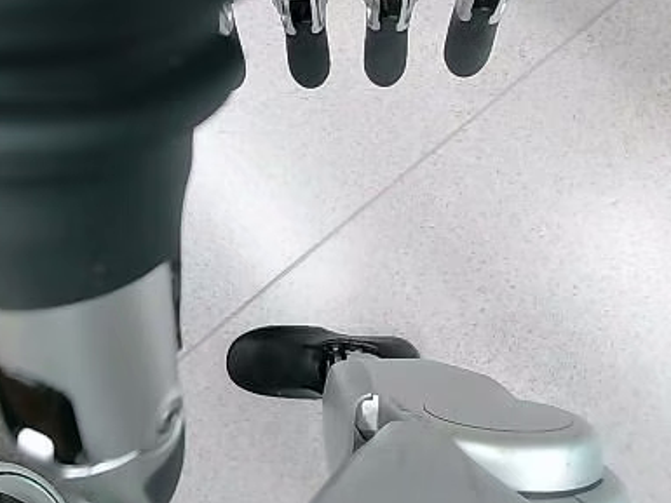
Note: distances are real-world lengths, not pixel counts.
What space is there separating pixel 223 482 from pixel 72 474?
51.1 cm

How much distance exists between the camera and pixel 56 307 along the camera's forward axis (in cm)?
6.5

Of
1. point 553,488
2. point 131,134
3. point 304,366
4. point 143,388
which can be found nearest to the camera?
point 131,134

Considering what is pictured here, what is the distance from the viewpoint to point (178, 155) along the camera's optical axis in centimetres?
6.6

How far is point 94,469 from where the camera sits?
8.4cm

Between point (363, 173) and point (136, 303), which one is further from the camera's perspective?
point (363, 173)

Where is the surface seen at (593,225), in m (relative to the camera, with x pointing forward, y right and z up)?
(0.568, 0.260, 0.027)

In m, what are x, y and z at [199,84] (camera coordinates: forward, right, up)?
(0.062, -0.016, 0.020)

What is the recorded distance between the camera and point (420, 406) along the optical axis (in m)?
0.244

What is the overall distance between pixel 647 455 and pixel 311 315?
1.117 ft

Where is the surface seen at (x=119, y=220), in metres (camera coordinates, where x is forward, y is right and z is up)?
(0.062, -0.025, 0.004)

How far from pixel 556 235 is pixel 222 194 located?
351mm

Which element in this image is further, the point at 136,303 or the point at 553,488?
the point at 553,488

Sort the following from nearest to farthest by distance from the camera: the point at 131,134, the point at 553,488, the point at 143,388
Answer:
the point at 131,134 < the point at 143,388 < the point at 553,488

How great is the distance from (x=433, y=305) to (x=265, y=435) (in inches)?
8.33

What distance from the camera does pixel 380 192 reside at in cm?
58.0

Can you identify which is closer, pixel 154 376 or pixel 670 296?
pixel 154 376

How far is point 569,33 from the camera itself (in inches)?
23.24

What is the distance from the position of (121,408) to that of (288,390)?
1.565 ft

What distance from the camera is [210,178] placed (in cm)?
58.9

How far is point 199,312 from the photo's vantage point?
1.880ft

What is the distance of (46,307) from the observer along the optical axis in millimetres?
65

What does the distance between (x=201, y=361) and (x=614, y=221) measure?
1.452 ft
